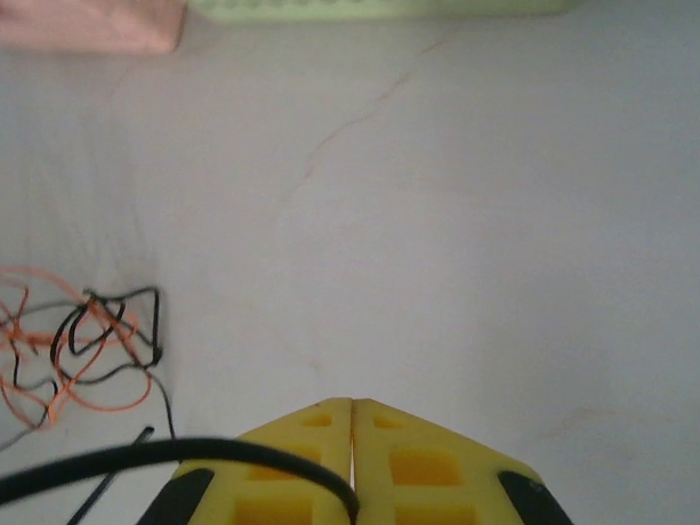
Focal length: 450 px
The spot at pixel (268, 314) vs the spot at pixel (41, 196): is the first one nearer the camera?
Yes.
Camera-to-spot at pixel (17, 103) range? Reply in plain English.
Roughly 33.5 cm.
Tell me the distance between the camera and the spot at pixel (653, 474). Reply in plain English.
About 16.4 cm from the camera.
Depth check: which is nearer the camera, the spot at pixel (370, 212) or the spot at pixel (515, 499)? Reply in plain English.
Should be the spot at pixel (515, 499).
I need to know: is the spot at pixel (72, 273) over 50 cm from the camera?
No.
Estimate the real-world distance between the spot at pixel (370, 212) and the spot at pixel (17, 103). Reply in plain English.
Somewhere around 30.4 cm.
